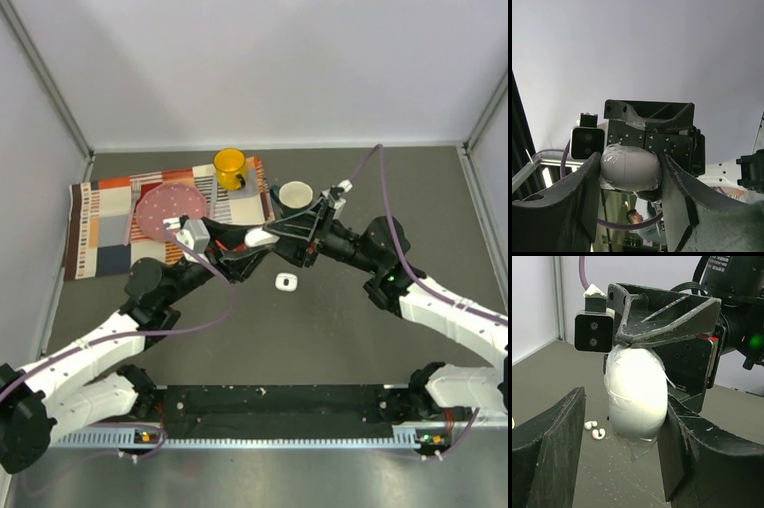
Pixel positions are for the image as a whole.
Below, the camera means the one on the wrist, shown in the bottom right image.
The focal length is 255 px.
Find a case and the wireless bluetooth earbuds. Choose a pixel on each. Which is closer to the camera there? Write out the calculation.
Case: pixel (637, 392), depth ≈ 10.3 cm
Wireless bluetooth earbuds: pixel (596, 432), depth ≈ 54.6 cm
Compare the depths: 10.3 < 54.6
Answer: case
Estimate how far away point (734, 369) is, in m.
0.762
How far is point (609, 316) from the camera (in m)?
0.261
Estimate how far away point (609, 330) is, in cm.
26.6
